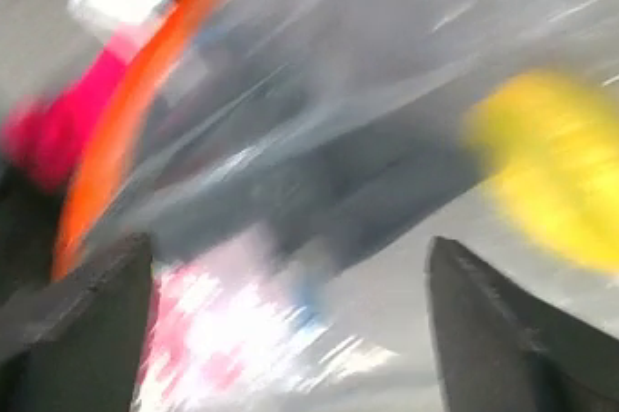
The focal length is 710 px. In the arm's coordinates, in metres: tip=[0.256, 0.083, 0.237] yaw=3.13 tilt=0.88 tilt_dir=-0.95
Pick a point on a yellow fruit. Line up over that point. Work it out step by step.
Yellow fruit: pixel (579, 176)
Going straight down, the gripper lands at: (556, 136)
Offset right in the picture ≈ 0.010 m
Offset up in the picture ≈ -0.016 m
Picture right, in the arm's axes = (cos(yaw), sin(yaw)) = (cos(3.13), sin(3.13)) = (-1.000, 0.012)
Picture up, in the arm's axes = (-sin(yaw), cos(yaw)) = (-0.012, -1.000)
Move = offset right * picture right + offset up * picture up = 0.010 * (-1.000, 0.012) + (-0.016) * (-0.012, -1.000) = (-0.010, 0.016) m
New position = tip + move = (0.256, 0.083) + (-0.010, 0.016) = (0.246, 0.099) m
Length of the move = sqrt((-0.010)^2 + 0.016^2) = 0.019 m
Lined up before the move (within 0.02 m)? 0.019 < 0.02, so yes
